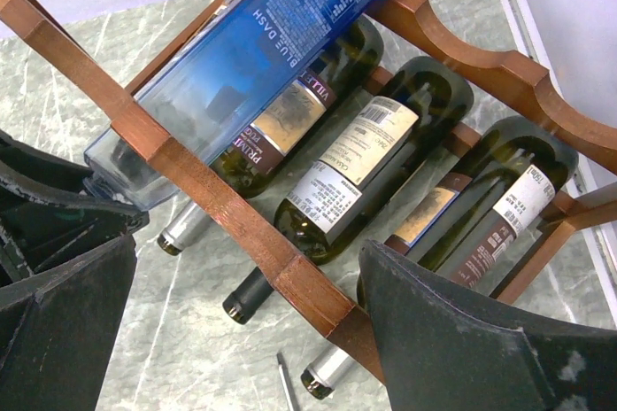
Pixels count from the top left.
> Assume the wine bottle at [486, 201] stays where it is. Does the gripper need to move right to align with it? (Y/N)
Y
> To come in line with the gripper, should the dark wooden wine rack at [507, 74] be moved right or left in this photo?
left
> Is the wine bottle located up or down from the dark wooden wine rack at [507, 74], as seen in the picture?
down
